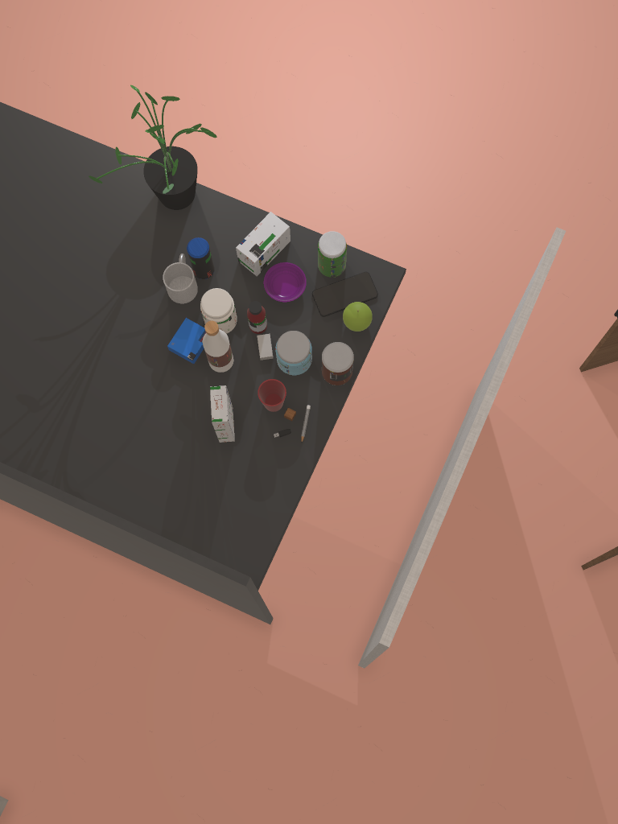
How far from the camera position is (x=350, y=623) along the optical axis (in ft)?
9.852

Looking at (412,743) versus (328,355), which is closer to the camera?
(328,355)

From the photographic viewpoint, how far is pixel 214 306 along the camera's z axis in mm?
2421

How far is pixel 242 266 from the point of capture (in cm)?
257.3

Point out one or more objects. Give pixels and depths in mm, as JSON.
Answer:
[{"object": "mug", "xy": [180, 282], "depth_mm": 2560}, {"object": "jar", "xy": [294, 352], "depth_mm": 2409}]

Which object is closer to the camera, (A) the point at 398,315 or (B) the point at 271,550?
(B) the point at 271,550

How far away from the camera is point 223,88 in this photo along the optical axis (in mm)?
3485

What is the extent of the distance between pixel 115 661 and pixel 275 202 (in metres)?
1.516

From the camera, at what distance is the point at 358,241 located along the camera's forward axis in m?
3.327

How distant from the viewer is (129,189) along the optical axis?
263.4 centimetres

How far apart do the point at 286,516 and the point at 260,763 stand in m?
0.896

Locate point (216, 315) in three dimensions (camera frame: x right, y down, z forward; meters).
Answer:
(-0.214, -0.225, 2.416)

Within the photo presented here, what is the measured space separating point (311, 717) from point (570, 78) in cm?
222.7

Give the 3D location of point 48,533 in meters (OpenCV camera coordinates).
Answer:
(-0.772, 0.359, 3.084)

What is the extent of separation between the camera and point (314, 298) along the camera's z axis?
2.540m

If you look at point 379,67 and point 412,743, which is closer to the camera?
point 412,743

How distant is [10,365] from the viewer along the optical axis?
251.0cm

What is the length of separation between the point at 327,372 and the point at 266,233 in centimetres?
38.1
